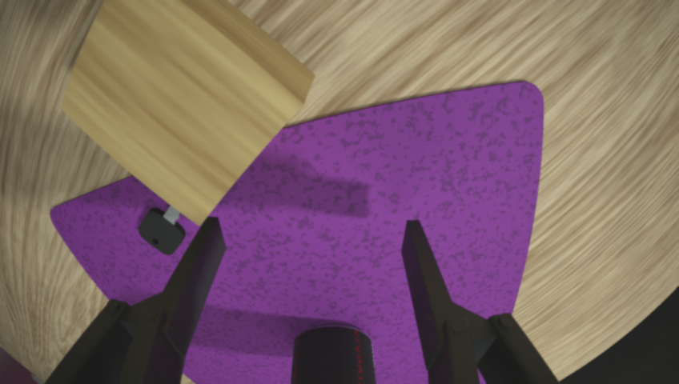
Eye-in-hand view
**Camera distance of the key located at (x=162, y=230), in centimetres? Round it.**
14 cm

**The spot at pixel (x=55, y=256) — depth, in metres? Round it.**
0.16 m

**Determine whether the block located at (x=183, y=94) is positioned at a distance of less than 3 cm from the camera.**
no

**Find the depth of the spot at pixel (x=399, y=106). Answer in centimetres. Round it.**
11 cm

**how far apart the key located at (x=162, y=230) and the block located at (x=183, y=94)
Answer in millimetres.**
100 mm

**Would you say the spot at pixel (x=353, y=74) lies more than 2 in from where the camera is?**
yes

